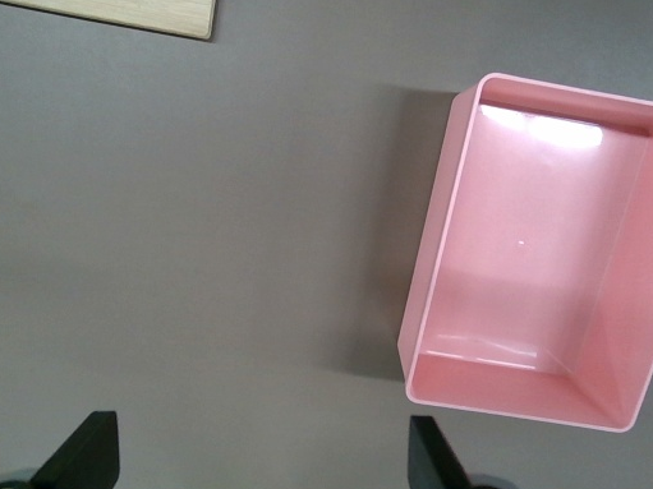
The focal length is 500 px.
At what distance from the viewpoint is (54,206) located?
53.2 cm

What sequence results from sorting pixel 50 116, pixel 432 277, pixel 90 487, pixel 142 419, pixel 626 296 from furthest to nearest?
pixel 142 419
pixel 626 296
pixel 50 116
pixel 432 277
pixel 90 487

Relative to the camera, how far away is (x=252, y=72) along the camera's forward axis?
1.679 feet

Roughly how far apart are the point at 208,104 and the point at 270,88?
0.07 metres

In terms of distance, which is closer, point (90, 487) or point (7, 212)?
point (90, 487)

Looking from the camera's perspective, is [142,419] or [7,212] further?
[142,419]

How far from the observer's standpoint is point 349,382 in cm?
60.1

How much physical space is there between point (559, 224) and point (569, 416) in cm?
20.8

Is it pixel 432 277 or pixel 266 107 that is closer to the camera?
pixel 432 277

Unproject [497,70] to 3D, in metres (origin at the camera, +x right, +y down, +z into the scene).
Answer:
(0.179, -0.182, 0.526)

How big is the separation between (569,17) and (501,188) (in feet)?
0.61

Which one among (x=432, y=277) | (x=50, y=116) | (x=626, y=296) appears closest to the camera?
(x=432, y=277)

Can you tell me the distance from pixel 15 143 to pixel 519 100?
53.0 cm

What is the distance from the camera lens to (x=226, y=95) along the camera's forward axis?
516mm

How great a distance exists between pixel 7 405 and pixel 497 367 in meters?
0.60

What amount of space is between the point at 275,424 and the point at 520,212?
0.38 metres

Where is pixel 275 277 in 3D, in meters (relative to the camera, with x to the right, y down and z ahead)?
(-0.059, 0.038, 0.565)

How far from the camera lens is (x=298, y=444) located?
61.8 centimetres

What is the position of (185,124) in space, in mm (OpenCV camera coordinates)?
(-150, -128, 520)

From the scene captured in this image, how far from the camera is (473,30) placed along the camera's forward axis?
515 mm

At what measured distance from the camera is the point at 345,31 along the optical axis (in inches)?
20.01

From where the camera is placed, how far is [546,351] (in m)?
0.60

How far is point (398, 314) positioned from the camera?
22.98 inches
